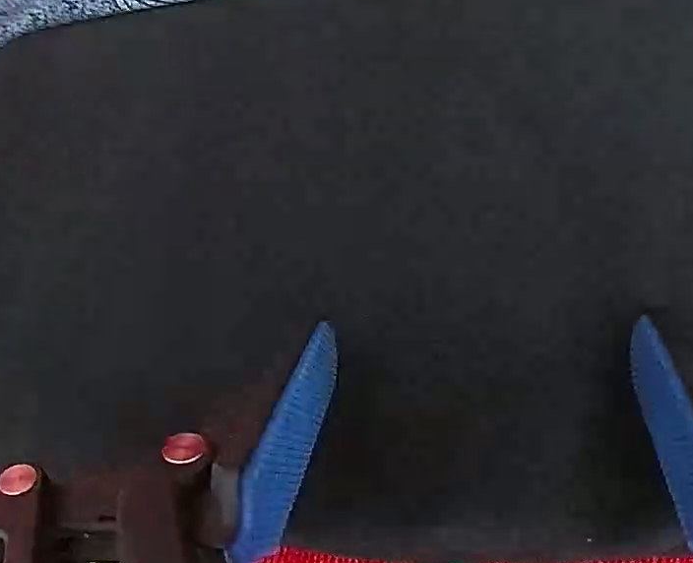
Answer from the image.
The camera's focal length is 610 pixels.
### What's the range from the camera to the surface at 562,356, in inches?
4.7 inches.

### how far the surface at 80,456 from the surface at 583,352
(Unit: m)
0.132 meters.

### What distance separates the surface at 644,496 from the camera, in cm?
10.9 centimeters.

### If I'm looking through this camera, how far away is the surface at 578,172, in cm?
12.7 centimeters.

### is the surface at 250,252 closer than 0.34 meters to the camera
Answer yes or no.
Yes.

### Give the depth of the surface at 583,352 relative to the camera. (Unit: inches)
4.7 inches.

